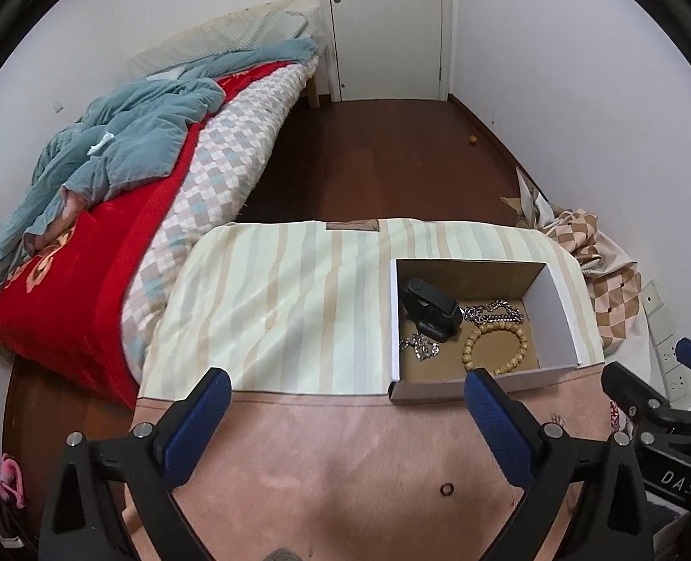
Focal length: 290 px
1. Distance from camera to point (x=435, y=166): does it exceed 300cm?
No
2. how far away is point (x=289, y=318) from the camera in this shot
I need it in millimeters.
Roughly 296mm from the viewpoint.
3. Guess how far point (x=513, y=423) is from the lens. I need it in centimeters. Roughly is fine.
Point (x=513, y=423) sits about 7cm away.
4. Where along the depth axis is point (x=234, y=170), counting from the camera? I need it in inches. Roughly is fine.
Somewhere near 21in.
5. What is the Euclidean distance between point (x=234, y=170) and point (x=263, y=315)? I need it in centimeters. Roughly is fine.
Somewhere around 37cm.
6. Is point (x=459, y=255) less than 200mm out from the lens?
No
